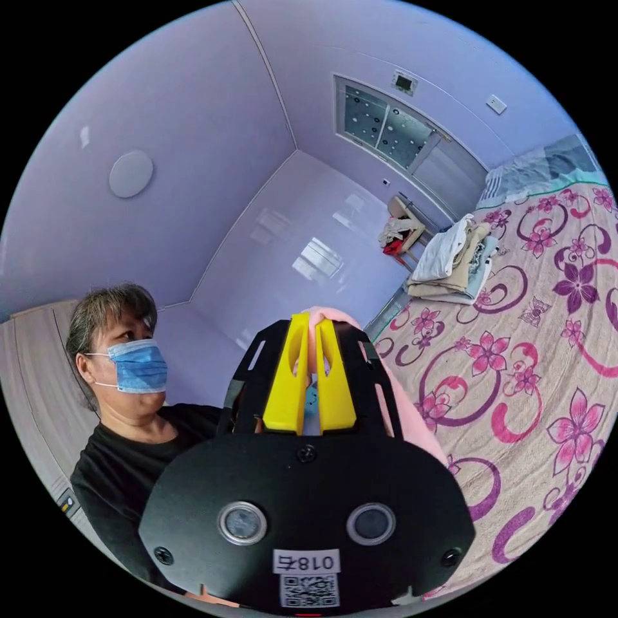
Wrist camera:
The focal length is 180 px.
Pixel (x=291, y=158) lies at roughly 2052 millimetres from the camera.
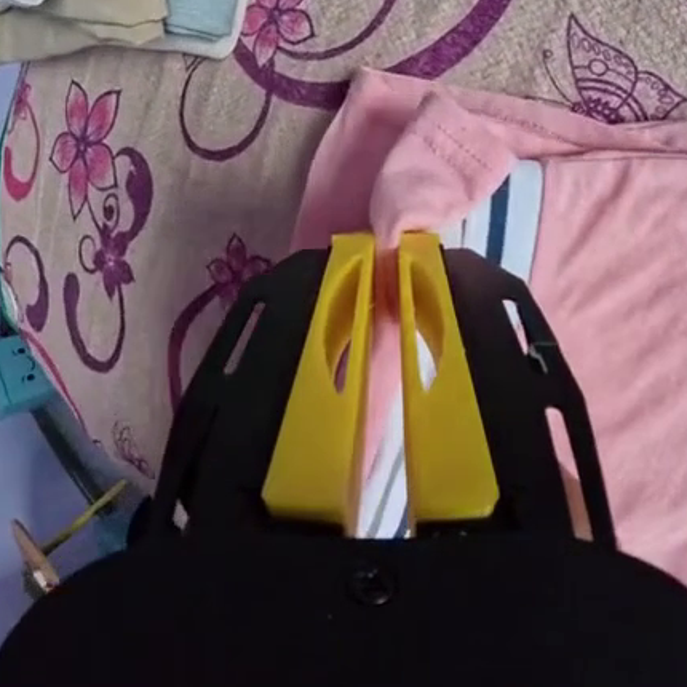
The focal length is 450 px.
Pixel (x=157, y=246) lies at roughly 324 millimetres from the camera.
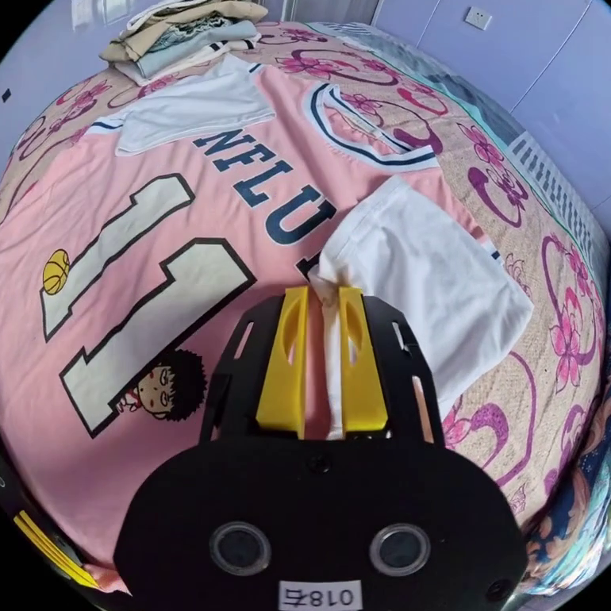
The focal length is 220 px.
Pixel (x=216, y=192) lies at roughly 168 millimetres from the camera.
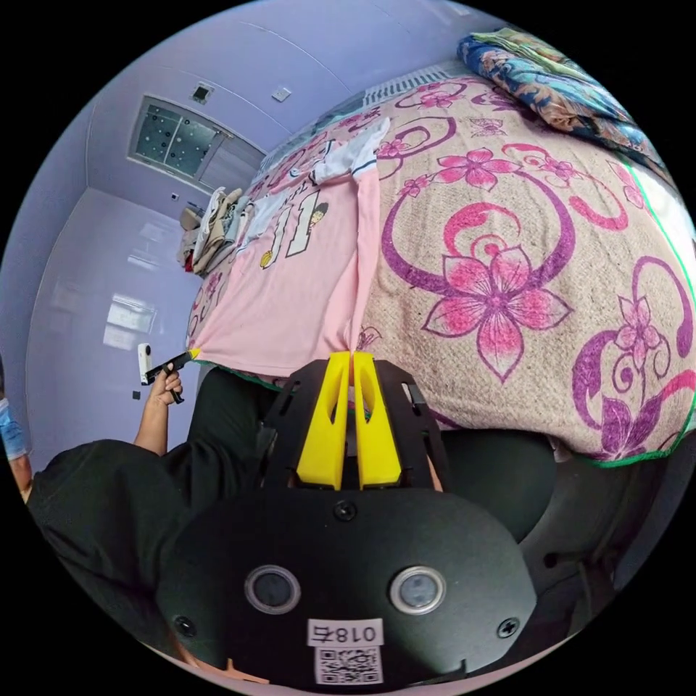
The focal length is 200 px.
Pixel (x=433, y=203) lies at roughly 201 millimetres from the camera.
